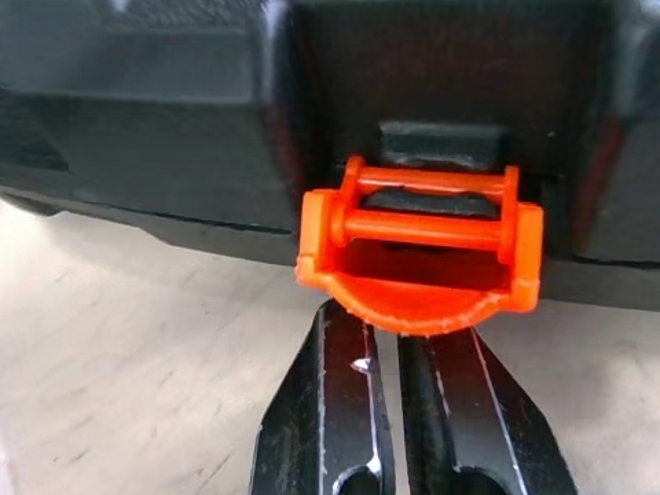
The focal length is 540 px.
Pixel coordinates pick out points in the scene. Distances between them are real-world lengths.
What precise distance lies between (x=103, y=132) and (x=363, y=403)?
1.91 inches

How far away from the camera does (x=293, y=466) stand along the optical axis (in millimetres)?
61

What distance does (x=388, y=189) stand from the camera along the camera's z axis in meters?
0.071

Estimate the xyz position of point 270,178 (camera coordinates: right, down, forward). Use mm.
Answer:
(-8, -9, 71)

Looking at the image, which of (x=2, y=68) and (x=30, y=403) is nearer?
(x=2, y=68)

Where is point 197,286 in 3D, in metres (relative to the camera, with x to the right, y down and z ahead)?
(-0.029, 0.008, 0.117)

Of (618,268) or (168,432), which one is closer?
(618,268)

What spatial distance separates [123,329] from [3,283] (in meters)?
0.036

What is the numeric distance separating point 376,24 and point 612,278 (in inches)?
2.07

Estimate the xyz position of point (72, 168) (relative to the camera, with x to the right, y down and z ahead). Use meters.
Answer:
(-0.040, -0.012, 0.083)

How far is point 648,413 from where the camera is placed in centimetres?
8.7

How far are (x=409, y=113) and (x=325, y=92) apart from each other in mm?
11

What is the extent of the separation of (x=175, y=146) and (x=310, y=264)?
2.4 centimetres

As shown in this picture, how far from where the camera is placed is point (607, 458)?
8.6cm

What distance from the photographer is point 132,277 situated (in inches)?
4.75

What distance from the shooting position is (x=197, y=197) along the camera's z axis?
0.083 metres

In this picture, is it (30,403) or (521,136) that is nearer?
(521,136)

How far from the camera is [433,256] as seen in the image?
0.071 m

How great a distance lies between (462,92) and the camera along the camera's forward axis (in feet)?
0.216

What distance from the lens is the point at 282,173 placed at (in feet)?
0.223
